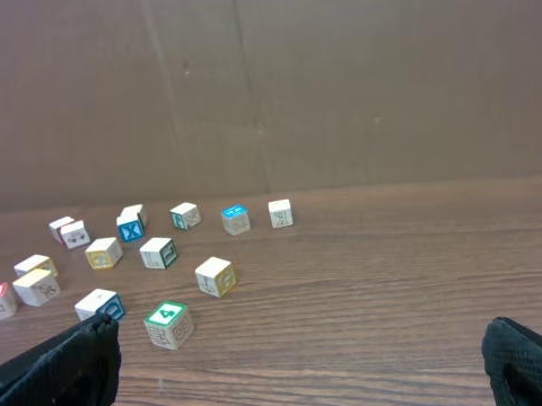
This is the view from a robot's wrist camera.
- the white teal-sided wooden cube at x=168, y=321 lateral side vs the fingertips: left
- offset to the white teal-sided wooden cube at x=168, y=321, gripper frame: left: 130 mm, down: 168 mm, forward: 186 mm
